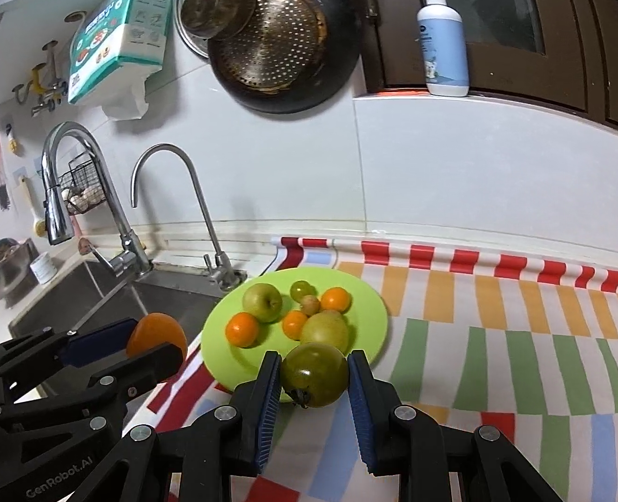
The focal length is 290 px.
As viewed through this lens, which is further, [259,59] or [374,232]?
[374,232]

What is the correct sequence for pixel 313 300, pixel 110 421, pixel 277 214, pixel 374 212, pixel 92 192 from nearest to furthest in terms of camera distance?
pixel 110 421 < pixel 313 300 < pixel 374 212 < pixel 277 214 < pixel 92 192

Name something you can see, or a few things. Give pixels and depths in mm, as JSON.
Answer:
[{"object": "green tomato", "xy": [314, 373], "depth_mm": 100}, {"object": "striped cloth", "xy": [519, 334], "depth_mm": 261}]

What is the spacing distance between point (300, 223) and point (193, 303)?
22.8 centimetres

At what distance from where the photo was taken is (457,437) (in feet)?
0.194

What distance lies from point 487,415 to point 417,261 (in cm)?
25.3

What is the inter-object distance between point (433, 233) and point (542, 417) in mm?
292

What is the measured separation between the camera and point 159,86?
0.427m

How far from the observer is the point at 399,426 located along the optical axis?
0.207ft

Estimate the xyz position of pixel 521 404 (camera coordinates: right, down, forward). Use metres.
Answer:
(0.204, 0.140, 0.187)

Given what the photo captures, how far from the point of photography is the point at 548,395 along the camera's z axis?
183 mm

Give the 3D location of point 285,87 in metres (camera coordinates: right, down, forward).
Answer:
(-0.031, -0.213, 0.329)

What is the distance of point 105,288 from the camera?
573 mm

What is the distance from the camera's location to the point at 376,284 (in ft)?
1.279

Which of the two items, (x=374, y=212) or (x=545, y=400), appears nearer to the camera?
(x=545, y=400)

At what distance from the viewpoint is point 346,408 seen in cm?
23.3

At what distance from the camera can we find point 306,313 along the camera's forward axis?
1.081 feet

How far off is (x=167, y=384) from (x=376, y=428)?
0.305 metres
